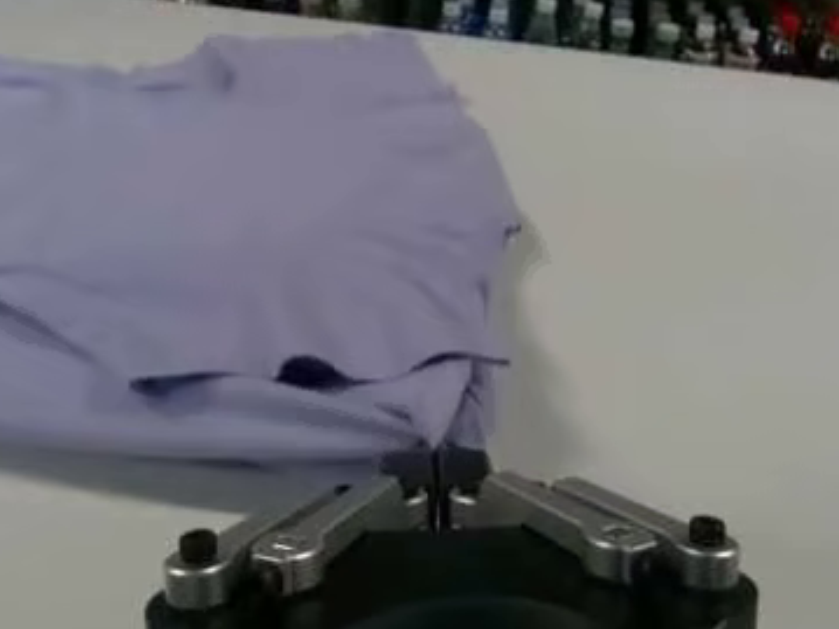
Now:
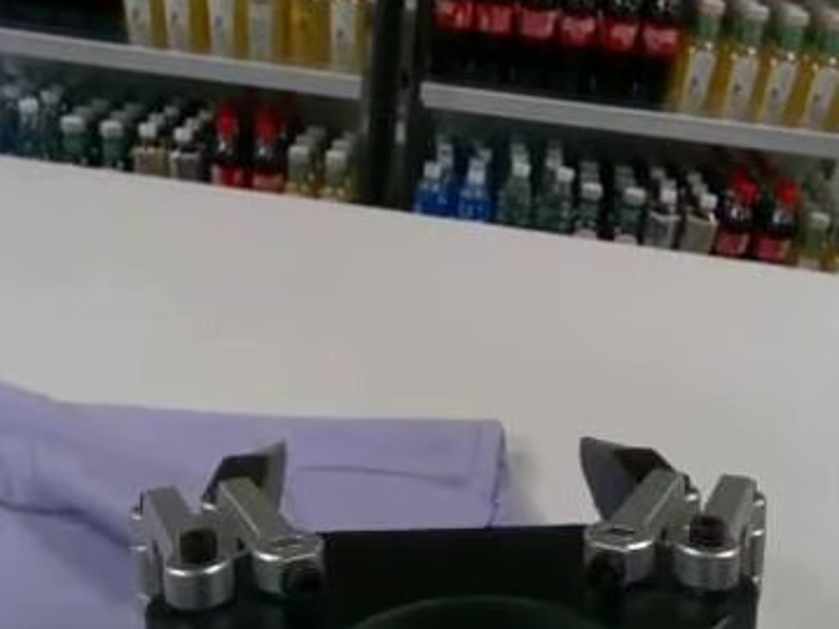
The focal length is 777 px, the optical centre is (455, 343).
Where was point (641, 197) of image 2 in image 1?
[676, 33]
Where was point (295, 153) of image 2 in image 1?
out of view
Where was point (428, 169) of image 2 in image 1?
[448, 7]
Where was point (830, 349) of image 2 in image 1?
out of view
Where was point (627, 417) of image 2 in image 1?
[626, 226]
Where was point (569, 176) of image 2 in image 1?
[598, 12]
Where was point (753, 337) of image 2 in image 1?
[773, 150]
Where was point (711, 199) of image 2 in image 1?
[752, 35]
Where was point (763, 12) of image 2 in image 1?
out of view
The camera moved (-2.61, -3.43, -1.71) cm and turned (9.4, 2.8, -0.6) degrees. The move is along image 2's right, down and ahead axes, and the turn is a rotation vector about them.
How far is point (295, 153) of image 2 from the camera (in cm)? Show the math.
In image 1: out of view, so can't triangulate
Depth by eye ≈ 144.3 cm
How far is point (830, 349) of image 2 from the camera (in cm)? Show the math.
In image 1: out of view, so can't triangulate
Depth by eye ≈ 53.0 cm
